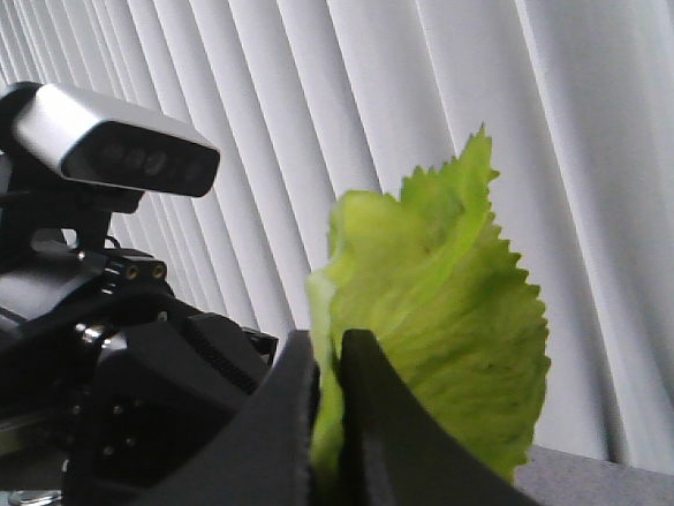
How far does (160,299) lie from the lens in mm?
201

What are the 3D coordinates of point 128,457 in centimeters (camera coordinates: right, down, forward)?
(-6.0, 5.9, 16.8)

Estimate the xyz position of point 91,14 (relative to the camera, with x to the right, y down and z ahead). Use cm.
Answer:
(-53.5, -52.1, 123.0)

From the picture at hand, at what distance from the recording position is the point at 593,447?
0.722 metres

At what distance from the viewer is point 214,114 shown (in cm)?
105.3

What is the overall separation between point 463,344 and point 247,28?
0.891 metres

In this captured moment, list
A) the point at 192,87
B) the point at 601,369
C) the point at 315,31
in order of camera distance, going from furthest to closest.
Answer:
the point at 192,87 → the point at 315,31 → the point at 601,369

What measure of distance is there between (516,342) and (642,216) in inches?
21.66

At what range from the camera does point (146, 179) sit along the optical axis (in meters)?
0.208

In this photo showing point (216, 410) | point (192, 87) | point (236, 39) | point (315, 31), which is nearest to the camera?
point (216, 410)

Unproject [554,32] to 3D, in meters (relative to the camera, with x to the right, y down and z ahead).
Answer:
(0.225, -0.228, 0.588)

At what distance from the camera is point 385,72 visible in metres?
0.761

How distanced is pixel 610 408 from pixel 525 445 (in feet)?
2.146

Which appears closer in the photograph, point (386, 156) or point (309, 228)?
point (386, 156)

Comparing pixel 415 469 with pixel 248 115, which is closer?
pixel 415 469

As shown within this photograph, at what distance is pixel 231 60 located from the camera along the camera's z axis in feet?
3.168

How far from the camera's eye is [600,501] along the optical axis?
2.230 ft

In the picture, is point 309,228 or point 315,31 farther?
point 309,228

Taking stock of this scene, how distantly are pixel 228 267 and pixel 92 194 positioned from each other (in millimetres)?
1017

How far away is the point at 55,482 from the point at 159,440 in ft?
0.118

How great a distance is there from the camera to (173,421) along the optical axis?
16.7 centimetres

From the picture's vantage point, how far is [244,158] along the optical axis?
40.69 inches

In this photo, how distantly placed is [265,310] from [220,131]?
38.0cm
